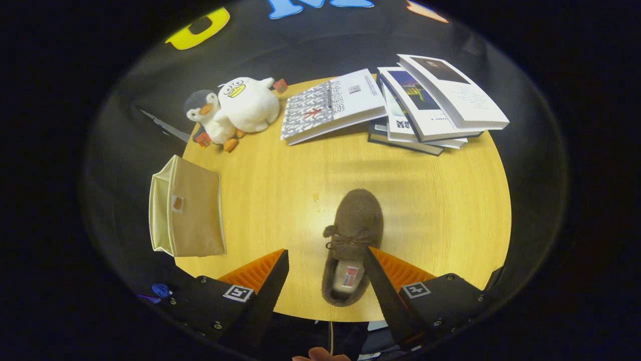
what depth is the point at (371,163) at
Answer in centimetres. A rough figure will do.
Roughly 34 centimetres.

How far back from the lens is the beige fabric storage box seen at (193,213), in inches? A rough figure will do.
That's 12 inches.

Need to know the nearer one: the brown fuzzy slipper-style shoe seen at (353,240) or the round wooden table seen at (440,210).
It's the brown fuzzy slipper-style shoe.

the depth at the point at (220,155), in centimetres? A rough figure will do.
Close to 47 centimetres.

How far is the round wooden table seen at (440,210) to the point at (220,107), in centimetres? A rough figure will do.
Around 62 centimetres, point to point.

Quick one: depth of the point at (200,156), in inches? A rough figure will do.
The point at (200,156) sits about 20 inches away.

